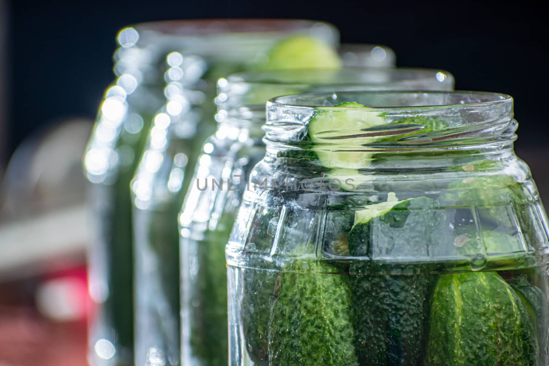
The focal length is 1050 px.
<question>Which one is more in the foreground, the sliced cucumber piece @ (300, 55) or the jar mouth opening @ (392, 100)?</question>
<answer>jar mouth opening</answer>
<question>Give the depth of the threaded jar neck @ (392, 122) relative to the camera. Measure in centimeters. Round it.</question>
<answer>30</answer>
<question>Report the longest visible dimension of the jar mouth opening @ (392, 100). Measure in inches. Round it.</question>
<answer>3</answer>
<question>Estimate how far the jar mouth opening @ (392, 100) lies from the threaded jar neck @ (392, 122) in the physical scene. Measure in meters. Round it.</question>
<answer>0.05</answer>
